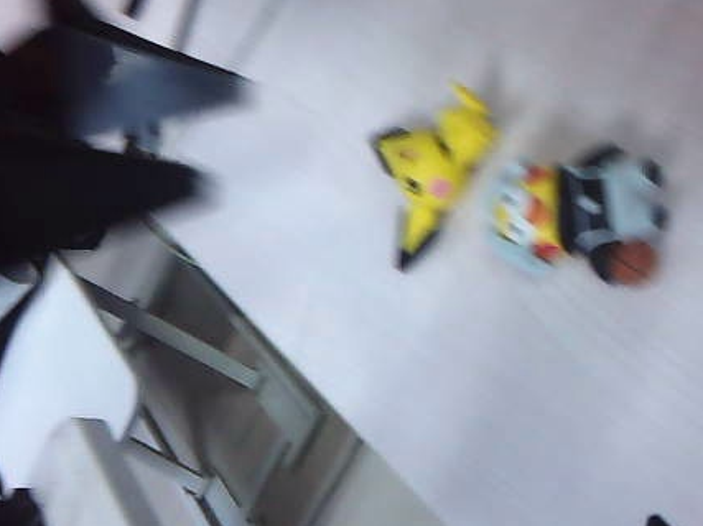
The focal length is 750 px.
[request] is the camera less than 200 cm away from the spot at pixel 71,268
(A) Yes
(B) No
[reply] (A)
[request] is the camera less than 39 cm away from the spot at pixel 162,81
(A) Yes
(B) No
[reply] (A)
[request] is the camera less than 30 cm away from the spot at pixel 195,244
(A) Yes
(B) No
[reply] (B)
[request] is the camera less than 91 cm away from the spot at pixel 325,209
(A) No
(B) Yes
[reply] (B)
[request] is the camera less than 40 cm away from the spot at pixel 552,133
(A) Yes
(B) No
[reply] (A)
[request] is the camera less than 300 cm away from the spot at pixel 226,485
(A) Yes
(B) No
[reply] (A)
